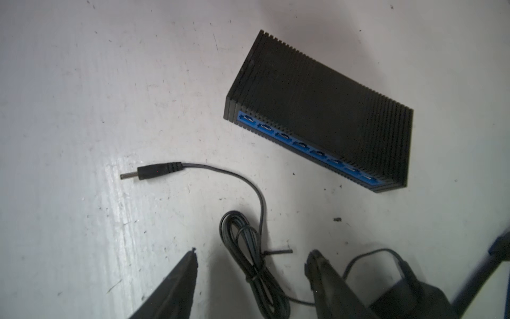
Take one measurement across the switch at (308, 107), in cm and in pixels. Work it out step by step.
Actual size ≈ 13.8 cm
Edges: (238, 72), (409, 157)
Apparent size = √((409 − 238)² + (157 − 72)²) = 191 px
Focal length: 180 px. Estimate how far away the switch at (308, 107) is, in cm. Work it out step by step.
Depth = focal length × actual size / apparent size = 180 × 13.8 / 191 = 13.0 cm
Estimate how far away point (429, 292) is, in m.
0.115
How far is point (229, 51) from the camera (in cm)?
16.1
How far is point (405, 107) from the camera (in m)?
0.146
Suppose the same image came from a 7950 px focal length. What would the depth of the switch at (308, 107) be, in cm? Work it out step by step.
Depth = focal length × actual size / apparent size = 7950 × 13.8 / 191 = 574.4 cm
